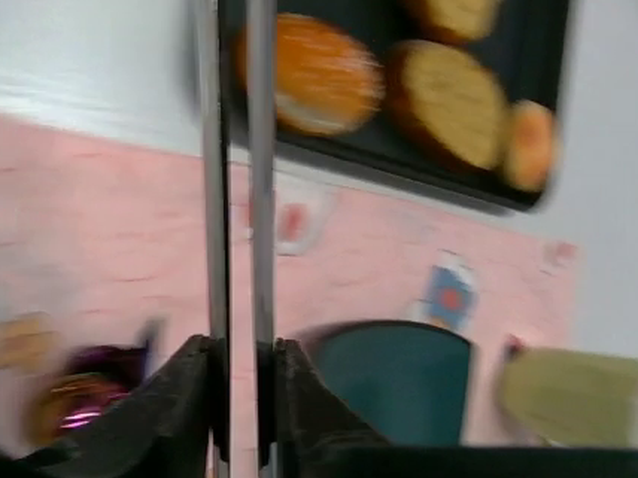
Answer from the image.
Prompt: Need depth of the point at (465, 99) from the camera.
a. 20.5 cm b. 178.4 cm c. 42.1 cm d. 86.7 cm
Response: c

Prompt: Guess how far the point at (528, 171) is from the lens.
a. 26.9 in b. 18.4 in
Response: b

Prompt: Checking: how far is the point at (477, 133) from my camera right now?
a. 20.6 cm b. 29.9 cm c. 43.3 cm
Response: c

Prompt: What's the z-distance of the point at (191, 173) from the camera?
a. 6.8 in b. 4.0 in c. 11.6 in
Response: c

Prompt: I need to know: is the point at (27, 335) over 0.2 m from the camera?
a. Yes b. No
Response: a

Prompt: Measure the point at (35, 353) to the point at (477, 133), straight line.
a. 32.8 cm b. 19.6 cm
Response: a

